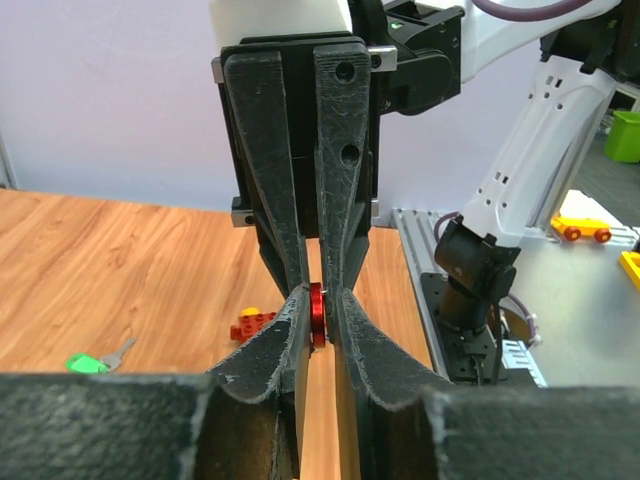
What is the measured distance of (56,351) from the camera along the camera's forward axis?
1.550 feet

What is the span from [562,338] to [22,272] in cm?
72.8

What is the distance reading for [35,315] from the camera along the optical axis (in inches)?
20.16

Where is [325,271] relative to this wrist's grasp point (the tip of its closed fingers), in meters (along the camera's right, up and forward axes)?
(0.001, 0.006, 0.024)

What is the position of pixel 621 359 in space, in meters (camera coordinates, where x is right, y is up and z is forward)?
(0.396, -0.157, 0.554)

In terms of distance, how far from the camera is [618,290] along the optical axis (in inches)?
27.00

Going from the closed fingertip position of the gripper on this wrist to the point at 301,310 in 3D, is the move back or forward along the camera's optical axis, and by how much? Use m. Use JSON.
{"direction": "back", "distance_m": 0.029}

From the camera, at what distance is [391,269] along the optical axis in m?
0.670

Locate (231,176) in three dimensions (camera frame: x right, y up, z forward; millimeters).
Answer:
(-163, 117, 799)

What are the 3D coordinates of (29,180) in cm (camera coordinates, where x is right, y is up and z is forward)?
(-53.9, 11.0, 80.5)

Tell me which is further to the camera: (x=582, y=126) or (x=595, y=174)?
(x=595, y=174)

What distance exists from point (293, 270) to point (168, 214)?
2.001 feet

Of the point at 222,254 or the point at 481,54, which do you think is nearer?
the point at 481,54

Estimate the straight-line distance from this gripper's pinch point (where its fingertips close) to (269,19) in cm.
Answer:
11.4

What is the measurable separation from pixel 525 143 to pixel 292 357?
436 mm

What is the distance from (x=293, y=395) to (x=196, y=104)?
2.415 ft

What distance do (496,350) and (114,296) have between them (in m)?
0.483

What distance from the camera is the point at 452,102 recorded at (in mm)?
727

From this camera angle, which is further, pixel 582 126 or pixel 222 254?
pixel 222 254

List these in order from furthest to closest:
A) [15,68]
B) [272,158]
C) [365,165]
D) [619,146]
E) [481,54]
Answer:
[619,146] > [15,68] > [481,54] > [365,165] > [272,158]

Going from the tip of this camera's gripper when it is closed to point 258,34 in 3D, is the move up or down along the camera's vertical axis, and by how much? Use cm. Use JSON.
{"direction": "up", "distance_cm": 10.3}

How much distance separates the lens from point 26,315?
510mm

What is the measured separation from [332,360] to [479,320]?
198 mm

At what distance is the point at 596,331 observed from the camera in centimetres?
59.6

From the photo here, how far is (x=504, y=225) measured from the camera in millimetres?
463

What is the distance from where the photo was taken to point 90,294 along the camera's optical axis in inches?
21.76

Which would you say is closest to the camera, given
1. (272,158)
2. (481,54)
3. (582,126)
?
(272,158)
